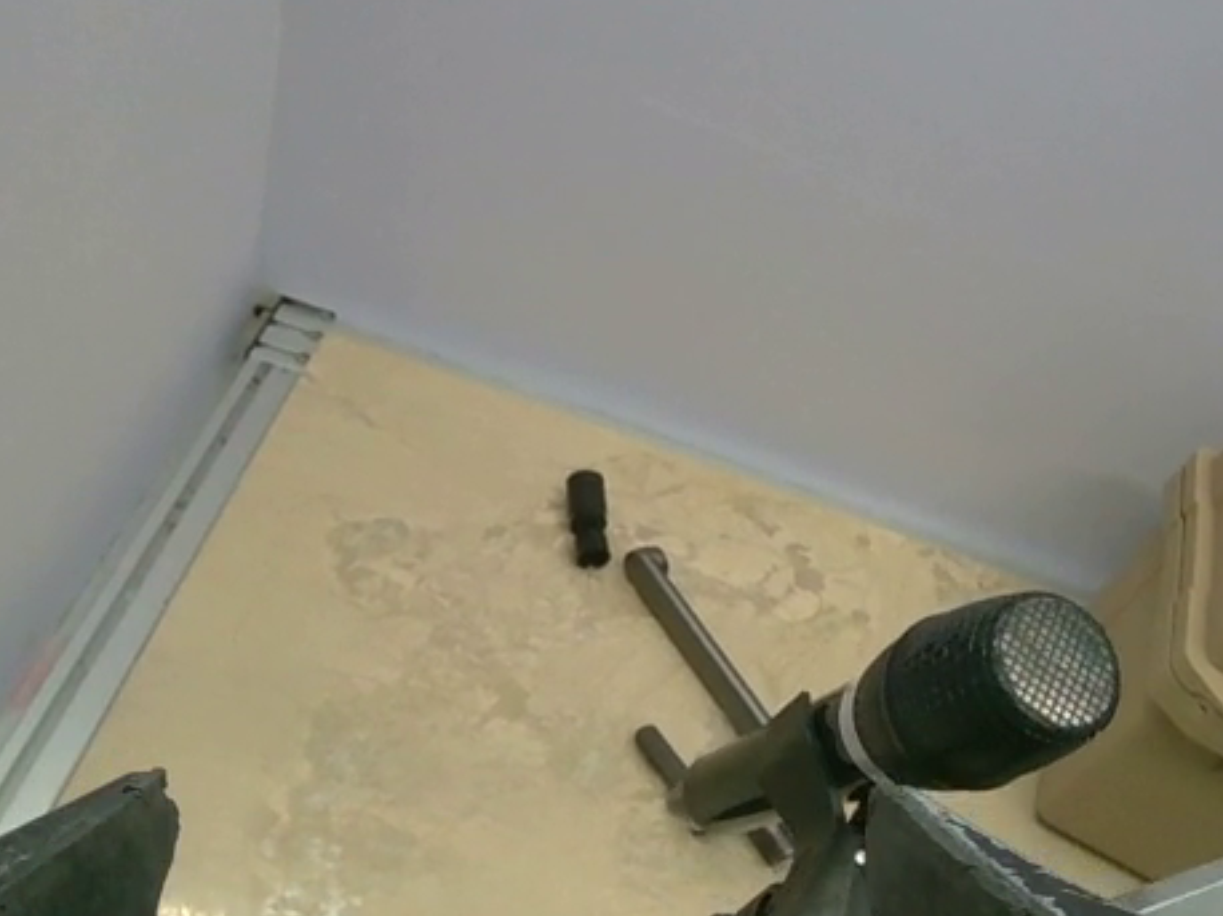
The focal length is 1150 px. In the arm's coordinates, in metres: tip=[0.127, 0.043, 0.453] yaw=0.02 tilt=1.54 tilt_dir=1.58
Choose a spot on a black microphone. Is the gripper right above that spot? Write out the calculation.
Black microphone: pixel (978, 698)
Where the gripper would land: below the picture
Offset right in the picture ≈ 0.112 m
Offset up in the picture ≈ 0.072 m
Picture right, in the arm's axes = (cos(yaw), sin(yaw)) = (cos(0.02), sin(0.02)) = (1.000, 0.020)
Picture up, in the arm's axes = (-sin(yaw), cos(yaw)) = (-0.020, 1.000)
Move = offset right × picture right + offset up × picture up = 0.112 × (1.000, 0.020) + 0.072 × (-0.020, 1.000) = (0.111, 0.074) m
New position = tip + move = (0.127, 0.043) + (0.111, 0.074) = (0.238, 0.117) m
Distance to move = √(0.111² + 0.074²) = 0.133 m
Lined up (within 0.02 m)? 0.133 ≥ 0.02, so no
